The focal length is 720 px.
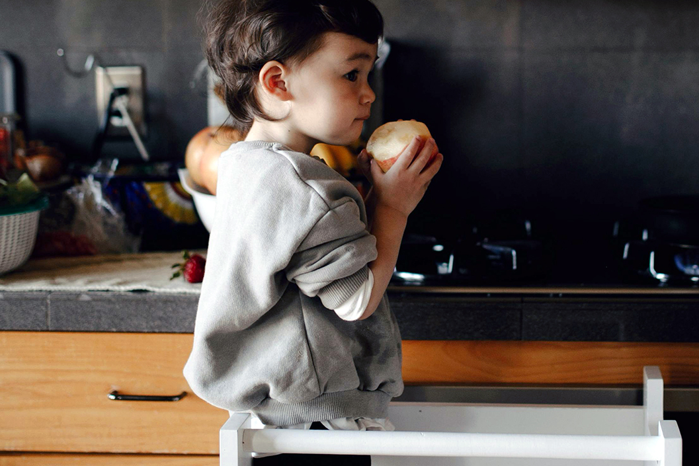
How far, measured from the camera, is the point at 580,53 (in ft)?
4.96

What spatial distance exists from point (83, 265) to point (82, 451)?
0.34 meters

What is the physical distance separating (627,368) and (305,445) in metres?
0.55

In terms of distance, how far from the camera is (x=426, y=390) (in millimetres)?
1083

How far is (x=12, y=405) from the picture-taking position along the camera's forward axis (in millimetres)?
1124

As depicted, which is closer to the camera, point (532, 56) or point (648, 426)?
point (648, 426)

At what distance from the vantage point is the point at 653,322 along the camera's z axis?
1.03 m

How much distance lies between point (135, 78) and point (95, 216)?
1.17ft

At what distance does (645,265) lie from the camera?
1110 millimetres

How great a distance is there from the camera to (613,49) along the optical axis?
150 cm

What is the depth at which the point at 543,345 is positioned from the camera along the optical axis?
1.07m

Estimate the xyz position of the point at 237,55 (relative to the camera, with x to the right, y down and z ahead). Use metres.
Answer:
(-0.13, -0.20, 0.83)

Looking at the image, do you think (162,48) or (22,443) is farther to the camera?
(162,48)

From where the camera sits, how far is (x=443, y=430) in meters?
1.04

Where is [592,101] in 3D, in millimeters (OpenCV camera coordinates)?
(516, -280, 1524)

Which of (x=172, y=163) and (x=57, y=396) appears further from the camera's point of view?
(x=172, y=163)

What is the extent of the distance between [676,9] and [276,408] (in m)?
1.21

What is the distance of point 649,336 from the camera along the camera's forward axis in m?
1.04

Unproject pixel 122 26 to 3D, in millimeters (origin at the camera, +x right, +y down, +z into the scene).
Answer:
(-497, -453, 1576)

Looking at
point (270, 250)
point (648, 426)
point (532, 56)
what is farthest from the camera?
point (532, 56)

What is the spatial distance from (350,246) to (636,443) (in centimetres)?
35

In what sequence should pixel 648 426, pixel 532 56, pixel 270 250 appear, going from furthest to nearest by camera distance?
1. pixel 532 56
2. pixel 648 426
3. pixel 270 250

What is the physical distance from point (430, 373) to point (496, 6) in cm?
83
